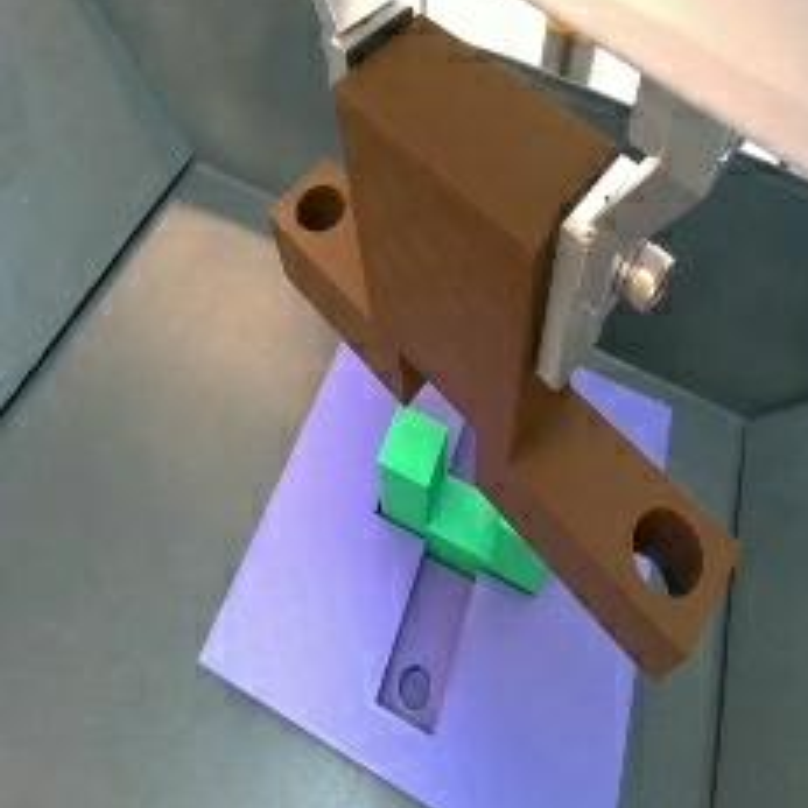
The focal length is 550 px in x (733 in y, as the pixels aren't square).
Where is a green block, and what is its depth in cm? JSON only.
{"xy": [410, 456], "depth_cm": 29.8}
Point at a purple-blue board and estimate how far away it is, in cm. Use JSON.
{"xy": [533, 715], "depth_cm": 29.7}
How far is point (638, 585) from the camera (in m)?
0.152
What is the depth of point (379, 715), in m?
0.293
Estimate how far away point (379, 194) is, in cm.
13.9
